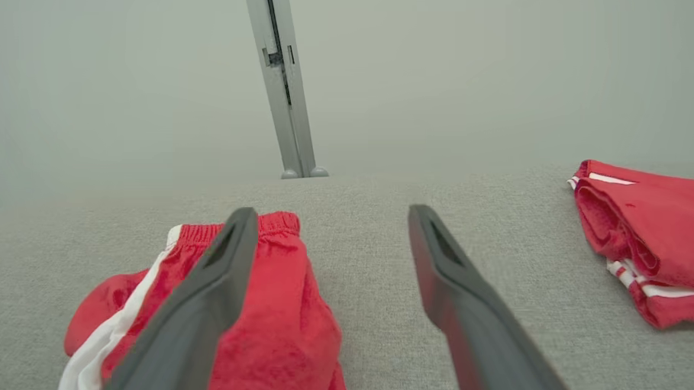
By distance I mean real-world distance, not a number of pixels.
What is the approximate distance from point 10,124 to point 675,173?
1273 mm

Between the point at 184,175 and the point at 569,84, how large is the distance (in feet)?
2.73

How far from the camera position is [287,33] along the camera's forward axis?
70.9 cm

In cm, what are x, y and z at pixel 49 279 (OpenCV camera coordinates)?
(-29.4, 8.4, 34.8)

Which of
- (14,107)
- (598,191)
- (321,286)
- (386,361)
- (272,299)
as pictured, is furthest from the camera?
(14,107)

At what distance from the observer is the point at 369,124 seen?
30.84 inches

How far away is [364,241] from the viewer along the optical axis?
0.34 metres

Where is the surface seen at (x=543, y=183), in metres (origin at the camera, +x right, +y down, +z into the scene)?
(0.210, -0.012, 0.418)

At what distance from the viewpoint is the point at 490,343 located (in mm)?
70

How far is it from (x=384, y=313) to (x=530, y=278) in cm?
11.2

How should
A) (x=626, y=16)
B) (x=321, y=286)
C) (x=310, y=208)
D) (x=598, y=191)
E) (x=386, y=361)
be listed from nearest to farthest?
(x=386, y=361), (x=321, y=286), (x=598, y=191), (x=310, y=208), (x=626, y=16)

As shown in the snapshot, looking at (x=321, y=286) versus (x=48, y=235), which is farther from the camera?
(x=48, y=235)

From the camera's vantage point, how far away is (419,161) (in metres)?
0.81

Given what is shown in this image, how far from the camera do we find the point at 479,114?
0.76 m

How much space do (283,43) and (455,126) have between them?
376 millimetres

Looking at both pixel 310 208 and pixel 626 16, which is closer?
pixel 310 208

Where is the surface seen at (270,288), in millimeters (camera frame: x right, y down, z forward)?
(-41, 51, 202)

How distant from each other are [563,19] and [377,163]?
0.42 m

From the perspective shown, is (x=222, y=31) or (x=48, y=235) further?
(x=222, y=31)

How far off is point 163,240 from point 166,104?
52.5 centimetres

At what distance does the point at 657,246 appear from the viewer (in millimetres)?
254

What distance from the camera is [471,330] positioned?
2.91 inches

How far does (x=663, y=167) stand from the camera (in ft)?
1.44
